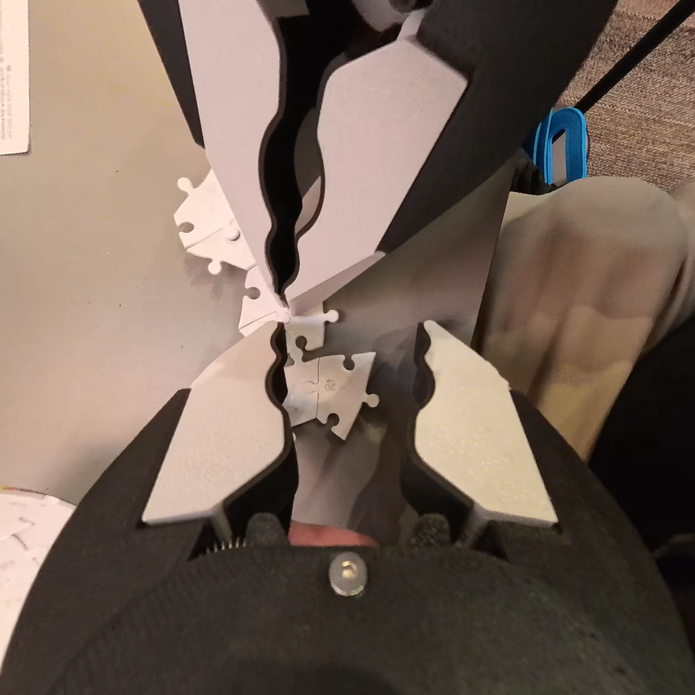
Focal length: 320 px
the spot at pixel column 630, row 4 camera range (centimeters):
82.8
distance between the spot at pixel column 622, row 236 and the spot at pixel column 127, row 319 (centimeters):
23.3
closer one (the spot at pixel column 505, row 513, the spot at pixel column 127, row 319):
spot at pixel column 505, row 513
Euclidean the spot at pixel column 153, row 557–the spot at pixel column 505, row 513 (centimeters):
6.3
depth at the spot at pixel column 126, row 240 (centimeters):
15.2
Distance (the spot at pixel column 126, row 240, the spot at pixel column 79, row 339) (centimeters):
5.1
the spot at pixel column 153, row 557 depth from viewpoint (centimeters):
5.5
